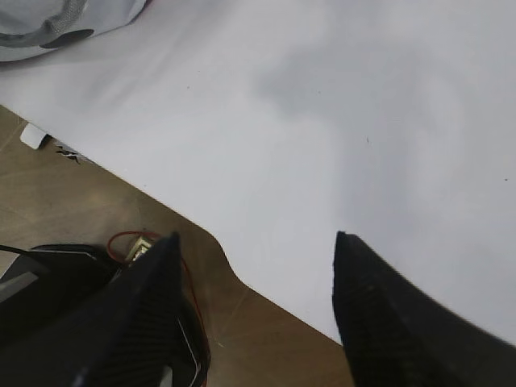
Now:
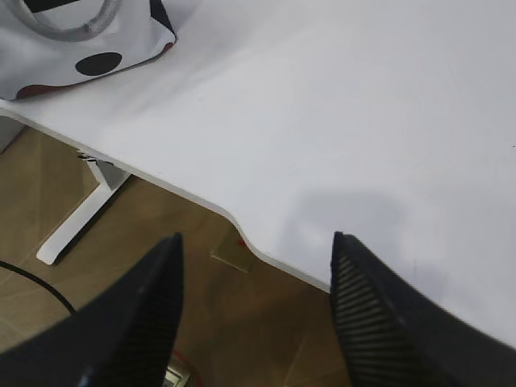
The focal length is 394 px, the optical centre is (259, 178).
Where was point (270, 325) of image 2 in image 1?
hidden
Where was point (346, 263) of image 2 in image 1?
on the gripper
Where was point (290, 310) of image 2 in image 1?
hidden
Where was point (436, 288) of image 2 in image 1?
hidden
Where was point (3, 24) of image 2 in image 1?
out of view
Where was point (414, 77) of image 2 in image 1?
[432, 82]
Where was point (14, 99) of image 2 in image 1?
out of view
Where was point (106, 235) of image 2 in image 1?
hidden
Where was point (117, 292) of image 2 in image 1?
on the gripper
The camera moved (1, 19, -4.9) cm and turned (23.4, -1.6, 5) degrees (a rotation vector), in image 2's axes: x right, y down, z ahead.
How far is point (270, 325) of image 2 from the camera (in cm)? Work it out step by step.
In image 1: hidden, so can't triangulate
Depth ≈ 116.7 cm
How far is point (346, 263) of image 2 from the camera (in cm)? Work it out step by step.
In image 1: it moves with the camera, so can't triangulate
Depth ≈ 10.4 cm
